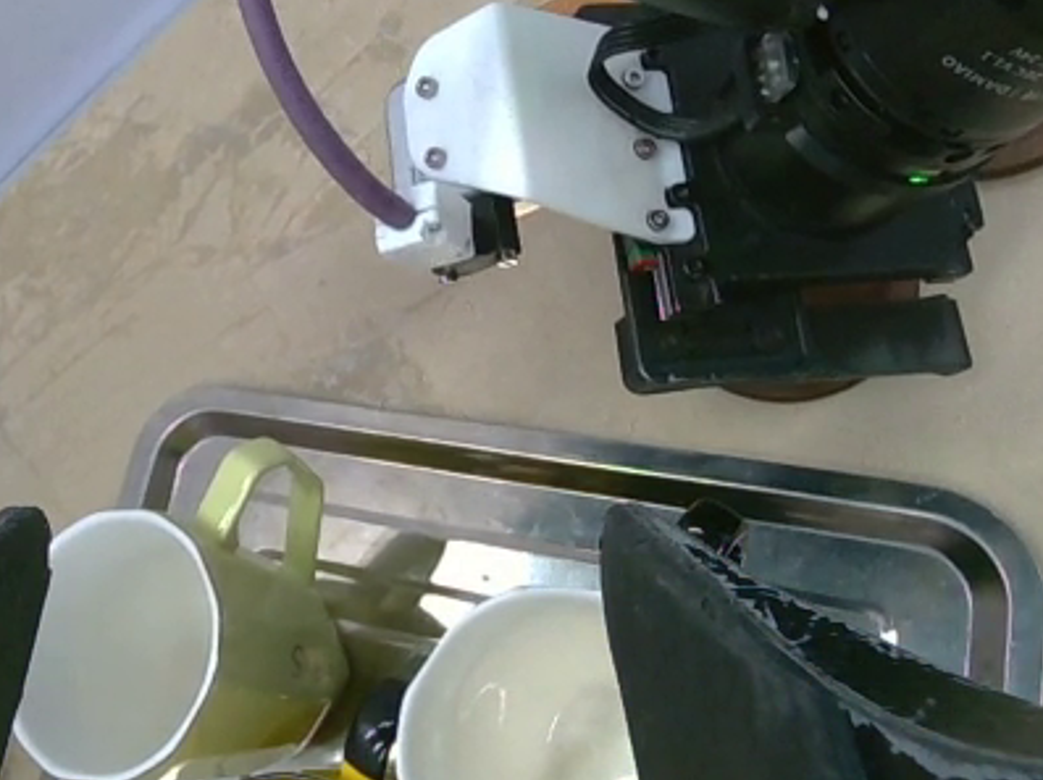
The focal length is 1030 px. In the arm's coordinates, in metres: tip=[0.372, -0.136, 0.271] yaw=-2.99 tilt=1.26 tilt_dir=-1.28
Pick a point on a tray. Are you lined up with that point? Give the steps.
Tray: pixel (450, 513)
Going straight down, the gripper lands at: (622, 681)
Error right in the picture ≈ -0.060 m
Error up in the picture ≈ 0.066 m
Picture right, in the arm's axes = (cos(yaw), sin(yaw)) = (cos(-2.99), sin(-2.99)) = (-0.989, -0.151)
Picture up, in the arm's axes = (-sin(yaw), cos(yaw)) = (0.151, -0.989)
Move = error right * picture right + error up * picture up = -0.060 * (-0.989, -0.151) + 0.066 * (0.151, -0.989) = (0.069, -0.056) m
Target = tip + move = (0.372, -0.136) + (0.069, -0.056) = (0.441, -0.192) m
Length of the move = sqrt(0.069^2 + (-0.056)^2) = 0.089 m
Lined up (within 0.02 m)? 0.089 >= 0.02, so no
